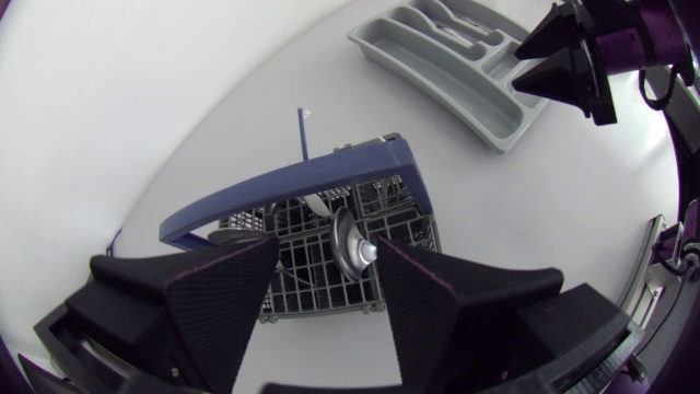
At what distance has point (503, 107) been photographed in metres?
0.31

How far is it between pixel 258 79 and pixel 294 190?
54.1cm

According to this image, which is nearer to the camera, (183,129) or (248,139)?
(248,139)

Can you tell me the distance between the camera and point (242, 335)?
0.245 feet

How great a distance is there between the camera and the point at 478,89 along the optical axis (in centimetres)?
33.5

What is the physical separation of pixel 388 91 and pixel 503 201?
26.1 cm

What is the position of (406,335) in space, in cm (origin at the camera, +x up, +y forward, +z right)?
(-5.3, 6.9, 2.2)

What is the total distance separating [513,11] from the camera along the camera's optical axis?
1.303 feet

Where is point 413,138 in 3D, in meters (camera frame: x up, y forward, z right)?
(0.060, 0.356, 0.111)

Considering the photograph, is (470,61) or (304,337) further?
(470,61)

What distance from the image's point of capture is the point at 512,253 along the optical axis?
0.24 meters

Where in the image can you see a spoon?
[350, 251]

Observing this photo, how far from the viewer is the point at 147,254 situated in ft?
1.56

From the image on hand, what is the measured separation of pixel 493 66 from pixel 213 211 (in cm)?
44.6

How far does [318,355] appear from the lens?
0.27 m

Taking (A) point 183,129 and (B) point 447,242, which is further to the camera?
(A) point 183,129

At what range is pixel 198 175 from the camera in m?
0.50

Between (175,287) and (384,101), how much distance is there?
16.06 inches

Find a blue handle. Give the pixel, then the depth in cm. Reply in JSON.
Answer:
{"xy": [283, 187], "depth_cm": 12.7}
